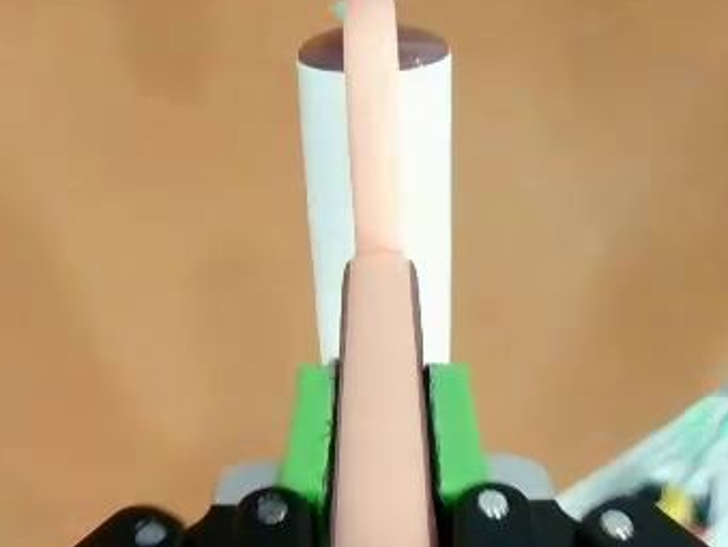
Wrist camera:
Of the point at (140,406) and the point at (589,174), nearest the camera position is the point at (140,406).
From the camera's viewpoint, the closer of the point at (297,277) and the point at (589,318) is the point at (297,277).
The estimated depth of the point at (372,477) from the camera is 117 millimetres.
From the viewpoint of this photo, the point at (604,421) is 617 millimetres away.
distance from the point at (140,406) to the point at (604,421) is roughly 387 millimetres
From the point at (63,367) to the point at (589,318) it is 375 millimetres.
